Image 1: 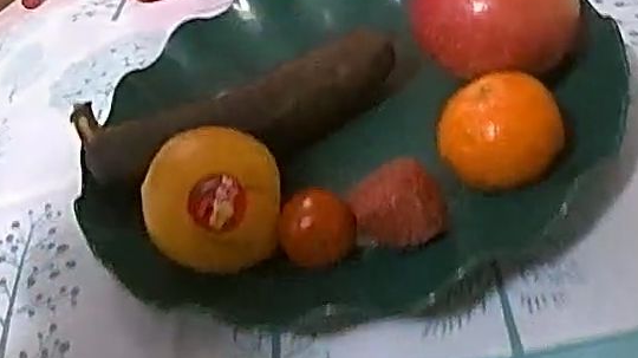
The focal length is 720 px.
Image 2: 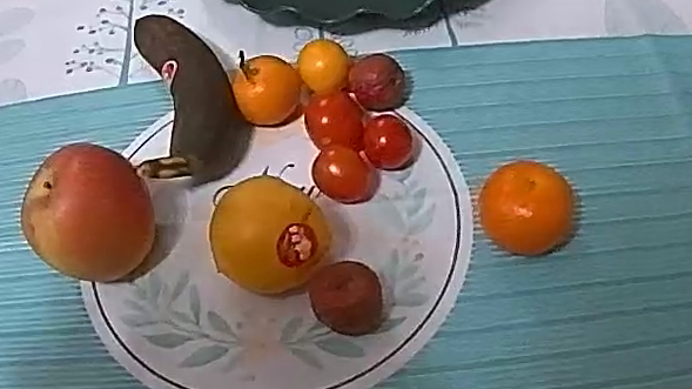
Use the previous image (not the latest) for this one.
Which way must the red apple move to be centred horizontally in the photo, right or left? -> left
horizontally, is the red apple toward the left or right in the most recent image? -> left
